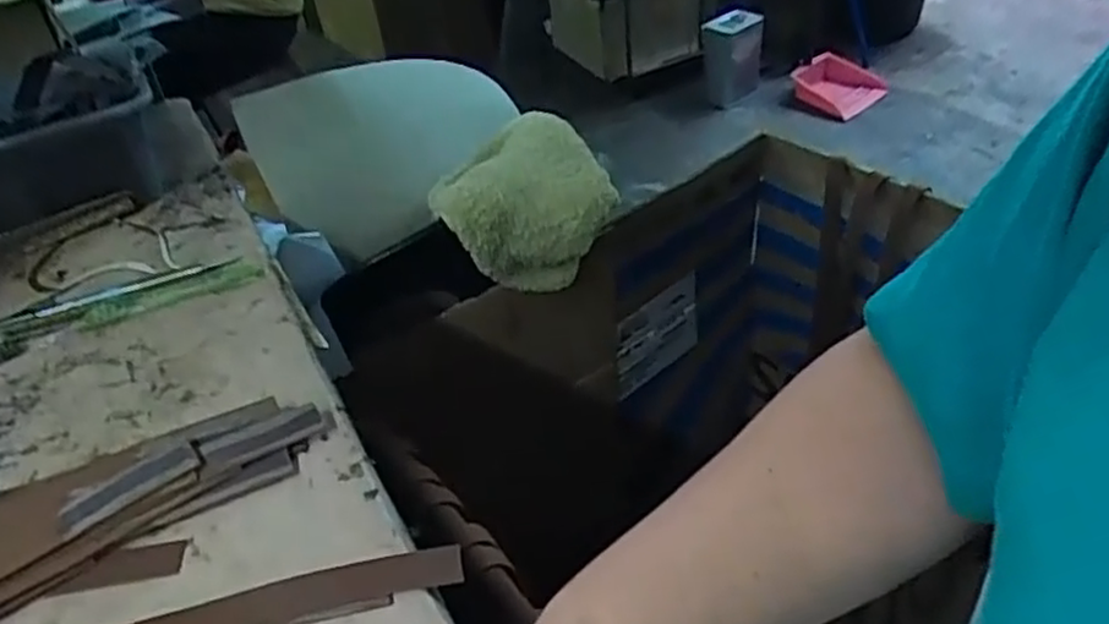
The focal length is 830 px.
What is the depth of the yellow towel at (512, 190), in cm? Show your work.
Edges: (471, 259), (595, 156)
True size ≈ 15.4 cm
Size in the image = √((595 − 471)² + (259 − 156)²) = 161 px
Depth = focal length × true size / size in the image = 830 × 15.4 / 161 = 79.4 cm
